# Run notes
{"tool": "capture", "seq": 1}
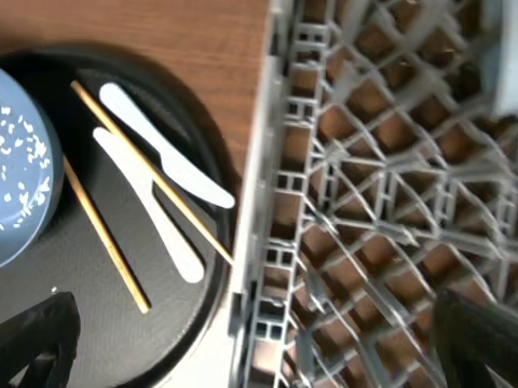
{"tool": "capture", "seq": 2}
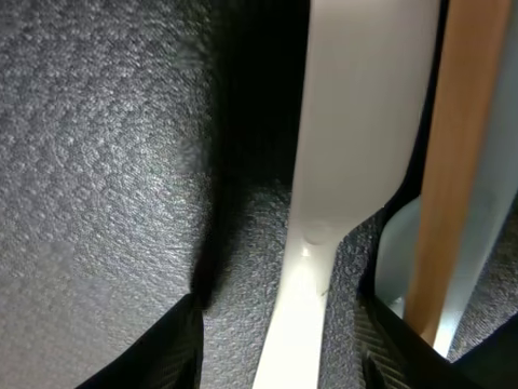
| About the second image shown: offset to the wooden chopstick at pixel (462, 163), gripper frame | 39 mm to the right; 46 mm up; 3 mm back |
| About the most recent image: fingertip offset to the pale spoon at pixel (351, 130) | 15 mm to the right; 53 mm up; 1 mm back |
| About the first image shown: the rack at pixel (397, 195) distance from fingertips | 252 mm |
